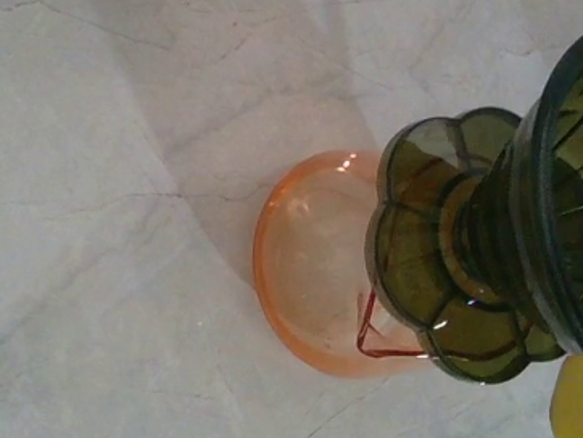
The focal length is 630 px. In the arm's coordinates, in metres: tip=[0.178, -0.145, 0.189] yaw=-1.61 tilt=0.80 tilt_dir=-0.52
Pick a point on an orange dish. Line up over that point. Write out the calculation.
Orange dish: at (297, 247)
Where the gripper would land: (40, 338)
Offset right in the picture: about 0.114 m
Offset up in the picture: about 0.037 m
Picture right, in the arm's axes = (cos(yaw), sin(yaw)) = (cos(-1.61), sin(-1.61)) = (-0.039, -0.999)
Picture up, in the arm's axes = (-sin(yaw), cos(yaw)) = (0.999, -0.039)
Move = offset right * picture right + offset up * picture up = 0.114 * (-0.039, -0.999) + 0.037 * (0.999, -0.039) = (0.033, -0.115) m
New position = tip + move = (0.178, -0.145) + (0.033, -0.115) = (0.211, -0.260) m
Distance to move = sqrt(0.033^2 + (-0.115)^2) = 0.120 m
Already lined up (within 0.02 m)? 0.120 >= 0.02, so no
